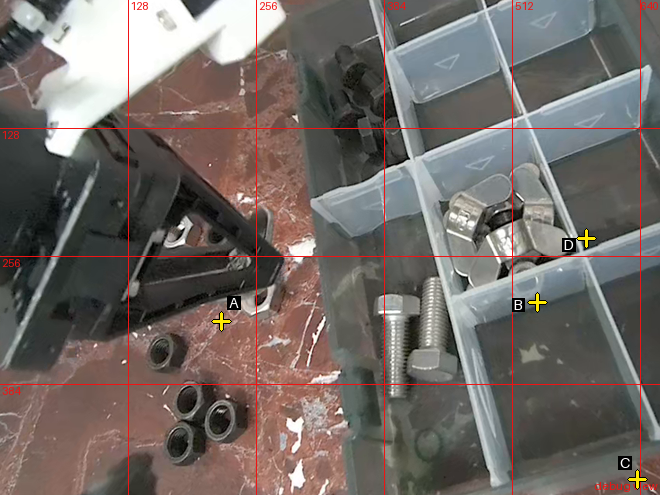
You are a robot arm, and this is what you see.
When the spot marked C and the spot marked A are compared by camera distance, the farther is the spot marked A.
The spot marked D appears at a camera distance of 27.2 centimeters.
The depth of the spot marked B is 27.0 centimeters.
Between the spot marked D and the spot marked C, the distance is 11.6 centimeters.
